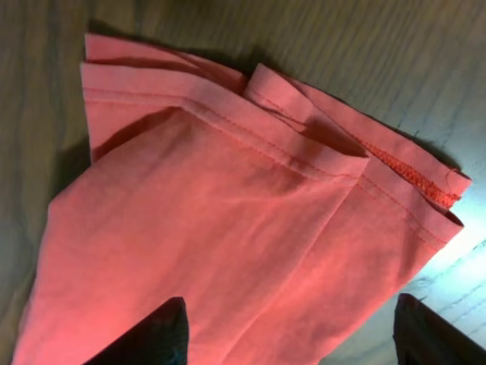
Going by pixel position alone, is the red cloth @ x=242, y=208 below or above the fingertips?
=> above
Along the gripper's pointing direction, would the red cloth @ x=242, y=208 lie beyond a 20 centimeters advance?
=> no
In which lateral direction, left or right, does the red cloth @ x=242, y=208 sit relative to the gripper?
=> left
